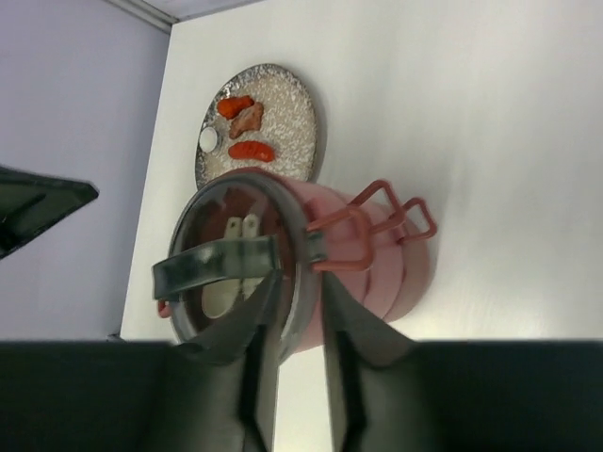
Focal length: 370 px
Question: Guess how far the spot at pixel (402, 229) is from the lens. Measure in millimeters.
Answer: It's about 335 mm away.

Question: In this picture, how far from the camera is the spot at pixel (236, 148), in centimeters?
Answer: 57.6 cm.

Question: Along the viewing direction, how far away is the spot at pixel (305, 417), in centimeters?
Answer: I'd estimate 50.6 cm.

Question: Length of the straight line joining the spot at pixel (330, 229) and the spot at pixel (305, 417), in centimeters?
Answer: Close to 36.7 cm.

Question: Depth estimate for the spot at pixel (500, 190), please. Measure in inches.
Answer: About 14.9 in from the camera.

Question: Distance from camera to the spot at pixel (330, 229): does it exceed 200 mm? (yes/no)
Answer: yes

